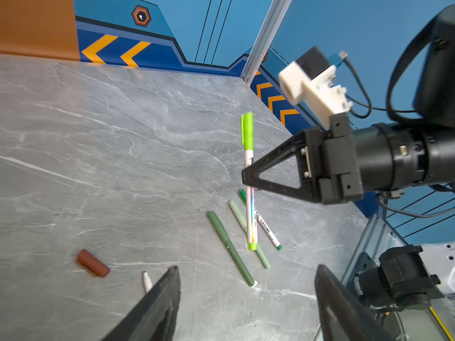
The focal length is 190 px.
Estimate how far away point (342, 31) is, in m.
0.616
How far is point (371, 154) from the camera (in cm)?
16.0
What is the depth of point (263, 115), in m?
0.708
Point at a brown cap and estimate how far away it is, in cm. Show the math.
Location: (89, 262)
Edges: (78, 253), (106, 275)
Apparent size = √((106 - 78)² + (275 - 253)²) = 36 px
True size ≈ 4.2 cm
Distance from the camera = focal length · true size / apparent size = 190 · 4.2 / 36 = 22.2 cm
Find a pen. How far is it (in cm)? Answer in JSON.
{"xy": [241, 192], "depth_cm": 42.7}
